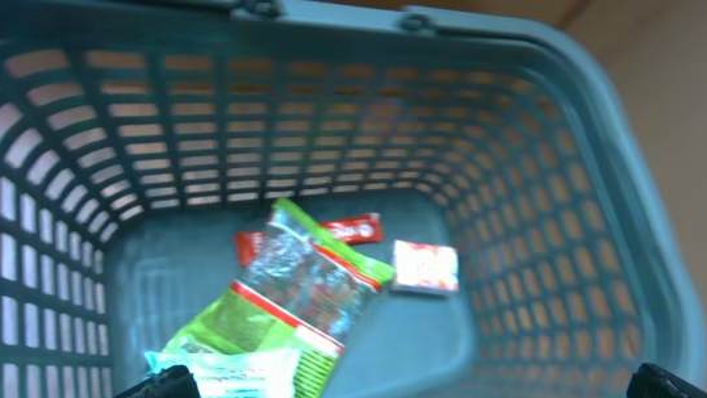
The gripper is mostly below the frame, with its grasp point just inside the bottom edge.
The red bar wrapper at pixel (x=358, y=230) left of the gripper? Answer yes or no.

Yes

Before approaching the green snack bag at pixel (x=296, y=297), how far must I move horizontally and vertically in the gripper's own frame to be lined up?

Left by 11.6 centimetres, then down by 15.8 centimetres

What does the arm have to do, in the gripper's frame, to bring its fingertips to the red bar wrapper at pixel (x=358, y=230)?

Left by 6.9 centimetres, then down by 13.4 centimetres, then forward by 36.7 centimetres

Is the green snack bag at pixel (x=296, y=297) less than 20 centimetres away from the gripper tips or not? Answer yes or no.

No

